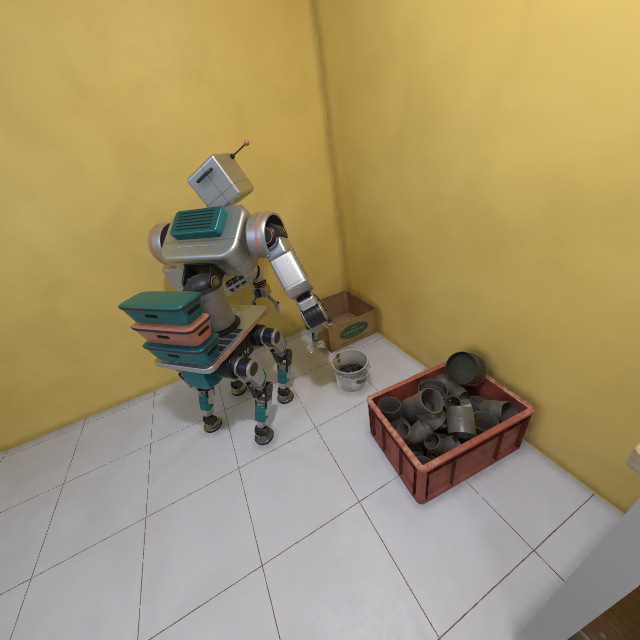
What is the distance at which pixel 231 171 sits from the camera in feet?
3.678

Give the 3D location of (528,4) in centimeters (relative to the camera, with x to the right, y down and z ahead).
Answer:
(52.2, -79.0, 68.9)

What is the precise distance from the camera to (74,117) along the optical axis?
1.183m

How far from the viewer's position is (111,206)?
1358 millimetres

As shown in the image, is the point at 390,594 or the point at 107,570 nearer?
the point at 390,594

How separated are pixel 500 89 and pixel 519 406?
1.082 meters

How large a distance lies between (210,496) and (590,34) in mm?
1857

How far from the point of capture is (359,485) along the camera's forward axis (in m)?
1.128

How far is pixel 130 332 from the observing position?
1.635 metres

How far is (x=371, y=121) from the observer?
4.308ft

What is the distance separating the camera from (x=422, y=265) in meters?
1.352

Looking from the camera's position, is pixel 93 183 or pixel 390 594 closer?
pixel 390 594

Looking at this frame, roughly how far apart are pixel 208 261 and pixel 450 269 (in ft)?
3.368

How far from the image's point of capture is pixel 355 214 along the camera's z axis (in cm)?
171.9

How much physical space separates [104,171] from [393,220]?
1412 millimetres

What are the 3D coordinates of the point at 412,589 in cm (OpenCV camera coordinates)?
(28.5, 83.0, 84.7)

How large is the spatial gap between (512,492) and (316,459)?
0.766 metres

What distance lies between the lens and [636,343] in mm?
736

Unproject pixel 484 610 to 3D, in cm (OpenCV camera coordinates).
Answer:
(47.1, 83.2, 78.8)

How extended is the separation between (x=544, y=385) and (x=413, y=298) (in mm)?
686

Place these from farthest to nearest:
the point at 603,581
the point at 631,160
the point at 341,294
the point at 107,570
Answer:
the point at 341,294
the point at 107,570
the point at 631,160
the point at 603,581

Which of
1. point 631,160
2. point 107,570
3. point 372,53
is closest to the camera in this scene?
point 631,160

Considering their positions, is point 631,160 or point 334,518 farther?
point 334,518
